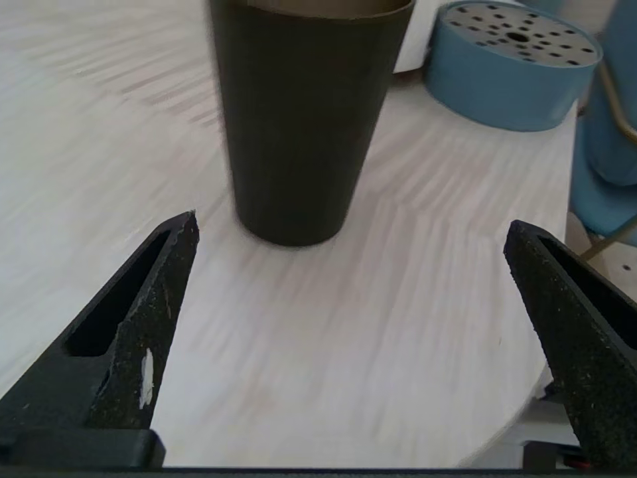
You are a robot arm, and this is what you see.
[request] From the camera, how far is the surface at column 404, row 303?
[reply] 8.6 in
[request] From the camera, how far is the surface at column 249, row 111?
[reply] 7.0 in
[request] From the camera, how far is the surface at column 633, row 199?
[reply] 34.4 in
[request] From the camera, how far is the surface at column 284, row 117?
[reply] 6.8 in
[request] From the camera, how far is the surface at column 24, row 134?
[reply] 11.4 in
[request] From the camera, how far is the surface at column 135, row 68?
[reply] 14.5 in
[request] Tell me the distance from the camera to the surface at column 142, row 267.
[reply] 4.1 in
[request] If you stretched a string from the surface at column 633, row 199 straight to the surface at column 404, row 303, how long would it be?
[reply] 35.1 in
